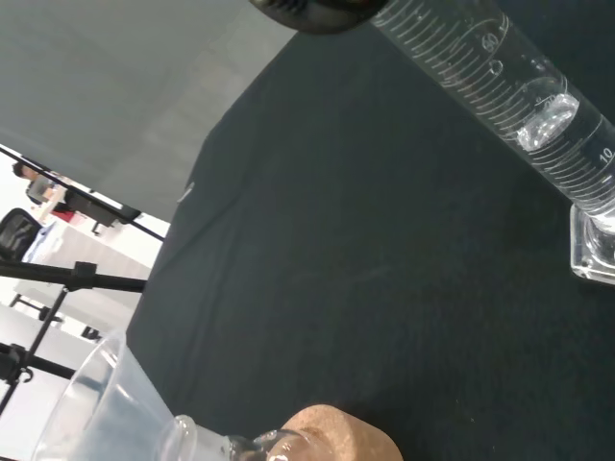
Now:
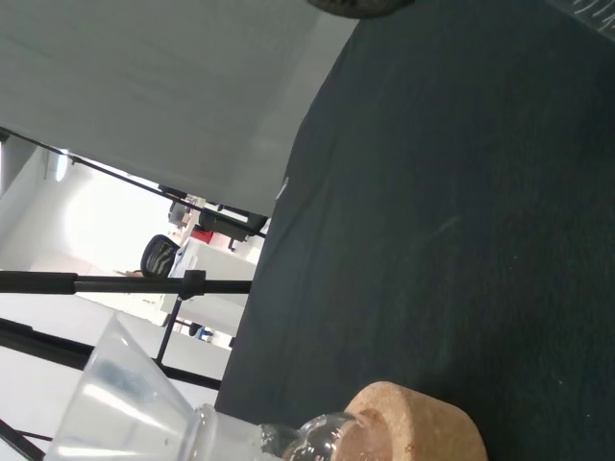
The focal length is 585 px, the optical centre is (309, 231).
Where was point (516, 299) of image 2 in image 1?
[438, 348]
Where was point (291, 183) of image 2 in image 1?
[197, 192]
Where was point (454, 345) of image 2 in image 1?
[378, 378]
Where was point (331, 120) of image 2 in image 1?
[250, 139]
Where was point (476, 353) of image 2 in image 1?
[399, 388]
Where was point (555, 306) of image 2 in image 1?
[471, 360]
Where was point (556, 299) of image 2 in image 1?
[472, 354]
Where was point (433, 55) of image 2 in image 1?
[367, 113]
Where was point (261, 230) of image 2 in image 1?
[137, 222]
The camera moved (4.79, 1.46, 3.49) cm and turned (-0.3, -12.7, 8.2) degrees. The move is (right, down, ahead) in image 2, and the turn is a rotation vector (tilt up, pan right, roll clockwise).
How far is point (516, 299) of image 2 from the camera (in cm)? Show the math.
Same point in image 1: (438, 348)
Lens distortion: small
With the camera's turn undone = (438, 348) rotated by (0.3, 12.7, -8.2) degrees = (600, 323)
Parallax in x = 600 - 516 = 84 px
Pixels from centre = 600 - 309 = 291 px
Depth = (focal length * move right - pixels from centre * move ahead) / parallax = (585 * 4.79 - 291 * 3.49) / 84 = (2802.15 - 1015.59) / 84 = 1786.56 / 84 = 21.3 cm
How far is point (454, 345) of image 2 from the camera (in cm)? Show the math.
Same point in image 1: (378, 378)
Lens distortion: small
With the camera's turn undone = (378, 378) rotated by (0.3, 12.7, -8.2) degrees = (536, 361)
Parallax in x = 536 - 454 = 82 px
Pixels from centre = 536 - 309 = 227 px
Depth = (focal length * move right - pixels from centre * move ahead) / parallax = (585 * 4.79 - 227 * 3.49) / 82 = (2802.15 - 792.23) / 82 = 2009.92 / 82 = 24.5 cm
